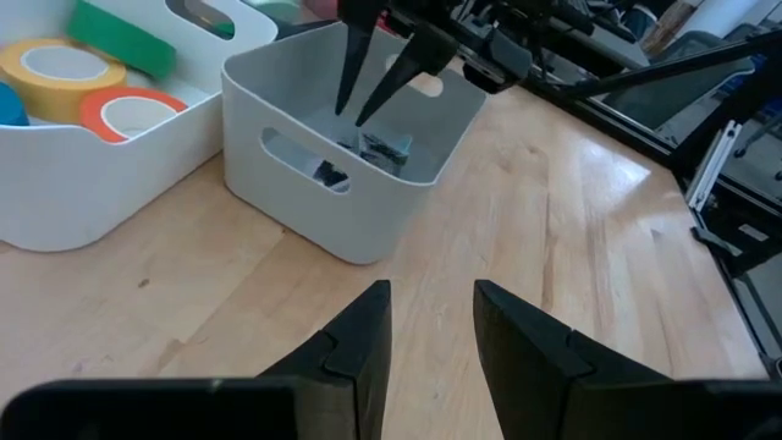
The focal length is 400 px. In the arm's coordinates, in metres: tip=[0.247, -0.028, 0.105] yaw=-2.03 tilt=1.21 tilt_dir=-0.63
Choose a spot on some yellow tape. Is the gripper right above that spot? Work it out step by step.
Yellow tape: at (55, 72)
Going straight down, the gripper lands at: (315, 435)
Offset right in the image ~ -0.195 m
Offset up in the image ~ 0.168 m
Image right, in the arm's axes = (cos(yaw), sin(yaw)) = (cos(-2.03), sin(-2.03)) = (-0.443, -0.896)
Image up, in the arm's axes = (-sin(yaw), cos(yaw)) = (0.896, -0.443)
Move = offset right * image right + offset up * image up = -0.195 * (-0.443, -0.896) + 0.168 * (0.896, -0.443) = (0.237, 0.100) m
New position = tip + move = (0.247, -0.028) + (0.237, 0.100) = (0.484, 0.072) m
Length of the move = sqrt(0.237**2 + 0.100**2) = 0.257 m
Lined up (within 0.02 m)? 0.257 >= 0.02, so no
